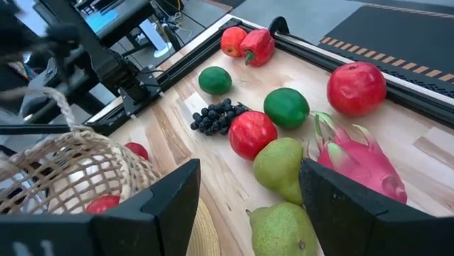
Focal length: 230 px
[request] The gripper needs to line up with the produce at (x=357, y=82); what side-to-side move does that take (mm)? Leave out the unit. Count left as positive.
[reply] -171
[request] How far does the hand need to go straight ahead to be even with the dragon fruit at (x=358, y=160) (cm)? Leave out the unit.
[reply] 12
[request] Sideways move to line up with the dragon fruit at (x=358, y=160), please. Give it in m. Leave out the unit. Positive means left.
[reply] -0.13
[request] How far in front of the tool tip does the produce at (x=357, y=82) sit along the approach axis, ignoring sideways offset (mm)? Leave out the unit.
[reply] 234
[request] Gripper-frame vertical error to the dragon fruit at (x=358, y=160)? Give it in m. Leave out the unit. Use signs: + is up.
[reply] -0.06
